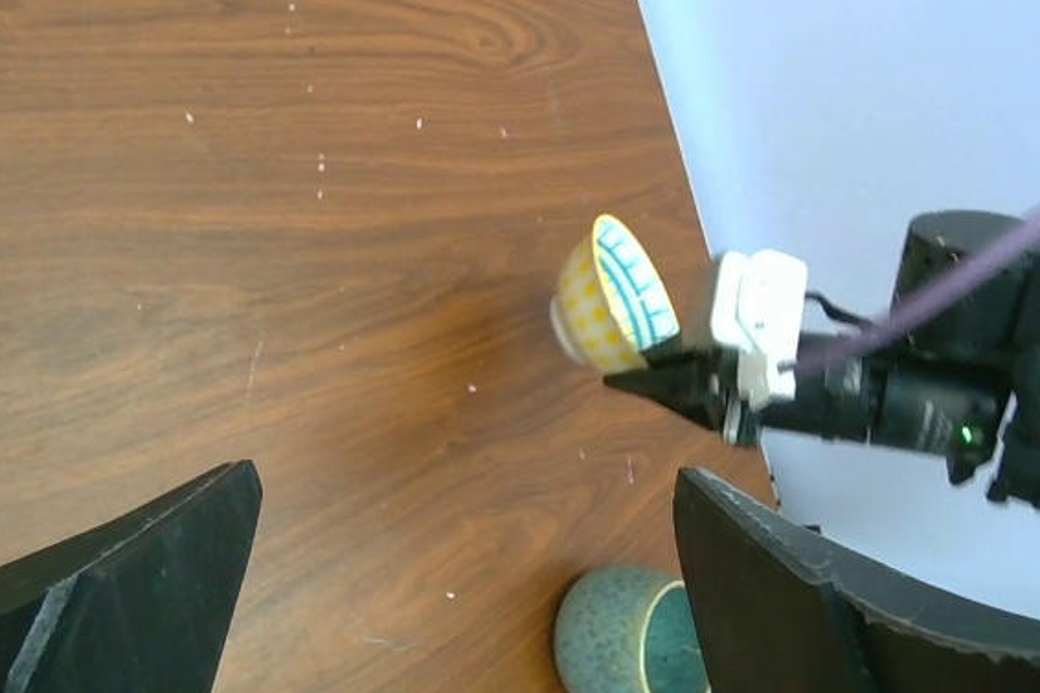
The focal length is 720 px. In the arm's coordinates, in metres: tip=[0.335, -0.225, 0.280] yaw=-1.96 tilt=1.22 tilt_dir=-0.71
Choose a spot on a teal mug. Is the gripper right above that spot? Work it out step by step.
Teal mug: at (627, 642)
Going straight down, the gripper lands at: (115, 518)
Offset right in the picture ≈ 0.293 m
Offset up in the picture ≈ -0.072 m
Picture right, in the arm's axes = (cos(yaw), sin(yaw)) = (cos(-1.96), sin(-1.96)) = (-0.379, -0.925)
Picture up, in the arm's axes = (-sin(yaw), cos(yaw)) = (0.925, -0.379)
Move = offset right × picture right + offset up × picture up = 0.293 × (-0.379, -0.925) + (-0.072) × (0.925, -0.379) = (-0.178, -0.244) m
Target = tip + move = (0.335, -0.225) + (-0.178, -0.244) = (0.157, -0.469) m
Length of the move = √((-0.178)² + (-0.244)²) = 0.302 m
Lined up (within 0.02 m)? 0.302 ≥ 0.02, so no
